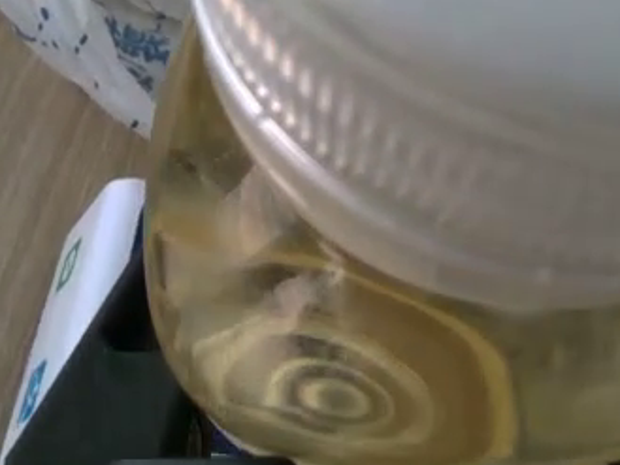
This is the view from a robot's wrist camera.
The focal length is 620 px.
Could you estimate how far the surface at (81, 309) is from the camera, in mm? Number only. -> 191
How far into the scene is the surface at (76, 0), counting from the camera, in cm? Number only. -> 23.1
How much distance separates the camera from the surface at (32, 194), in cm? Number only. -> 25.6
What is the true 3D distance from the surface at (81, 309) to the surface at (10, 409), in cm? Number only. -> 5.4
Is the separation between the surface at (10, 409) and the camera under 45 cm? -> yes
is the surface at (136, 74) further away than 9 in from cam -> yes
